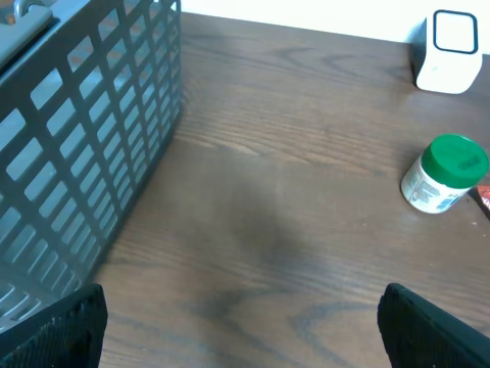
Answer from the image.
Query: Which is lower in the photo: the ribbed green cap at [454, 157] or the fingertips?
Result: the fingertips
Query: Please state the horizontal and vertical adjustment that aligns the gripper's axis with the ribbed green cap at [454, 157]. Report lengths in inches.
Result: 9.5 inches to the right, then 2.6 inches down
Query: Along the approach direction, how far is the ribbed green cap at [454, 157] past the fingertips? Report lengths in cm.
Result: roughly 27.7 centimeters
